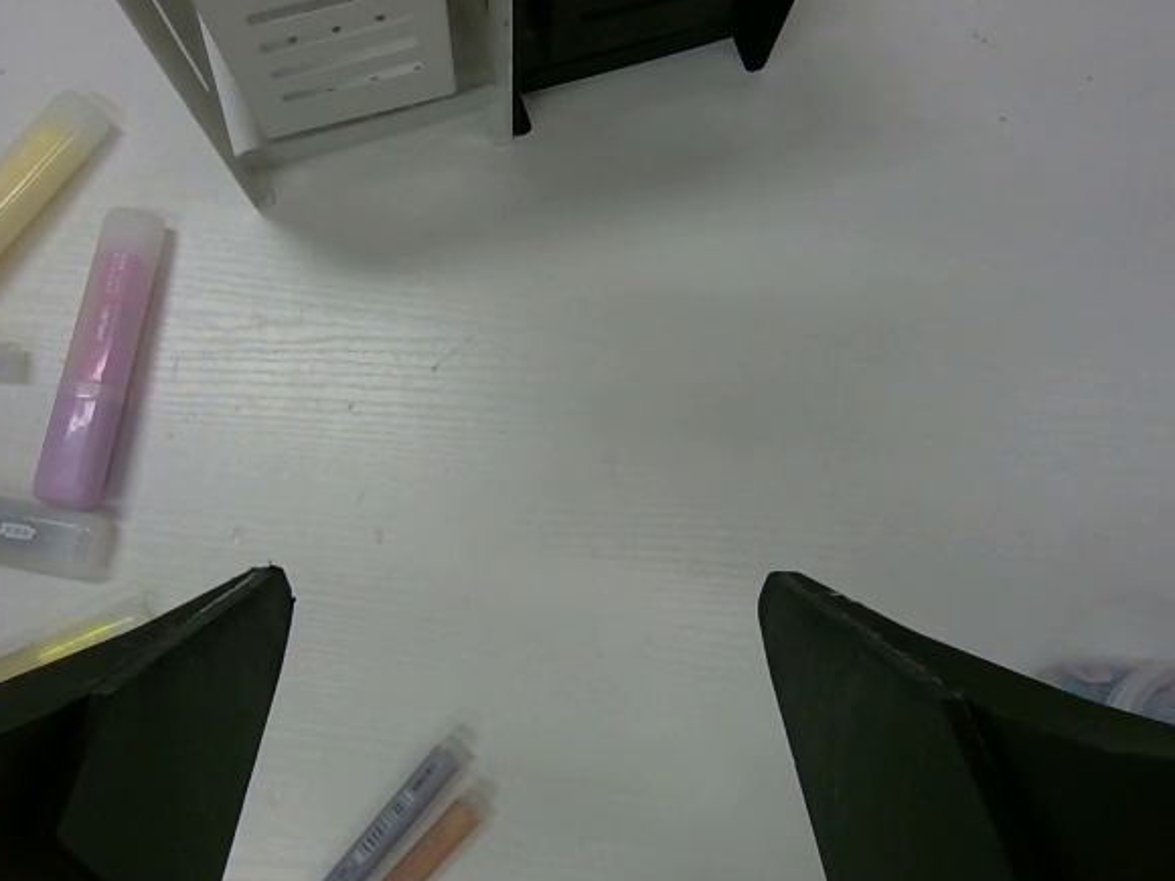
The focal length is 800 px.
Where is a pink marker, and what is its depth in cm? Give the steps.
Position in the image: (84, 420)
Opposite edges: (64, 507), (135, 210)
Apparent span = √((135 − 64)² + (507 − 210)²) = 305 px
True span ≈ 11.9 cm
Depth = focal length × true span ÷ apparent span = 800 × 11.9 ÷ 305 = 31.2 cm
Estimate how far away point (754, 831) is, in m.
0.280
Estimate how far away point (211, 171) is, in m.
0.321
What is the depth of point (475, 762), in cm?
28.5
